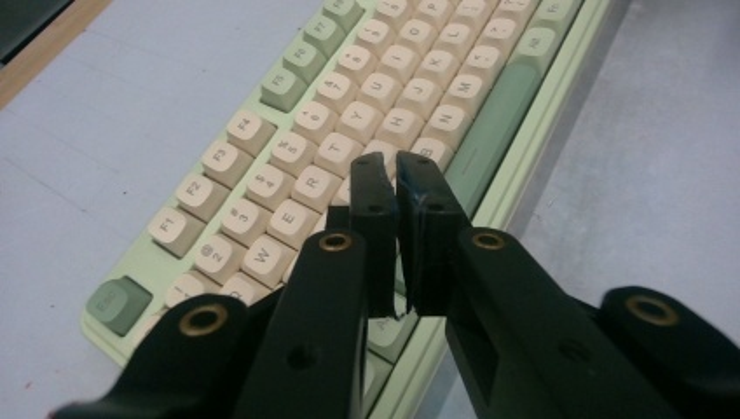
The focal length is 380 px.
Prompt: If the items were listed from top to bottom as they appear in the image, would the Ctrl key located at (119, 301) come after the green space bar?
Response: yes

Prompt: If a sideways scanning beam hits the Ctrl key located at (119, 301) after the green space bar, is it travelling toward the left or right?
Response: left

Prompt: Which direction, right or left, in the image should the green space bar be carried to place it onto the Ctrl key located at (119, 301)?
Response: left

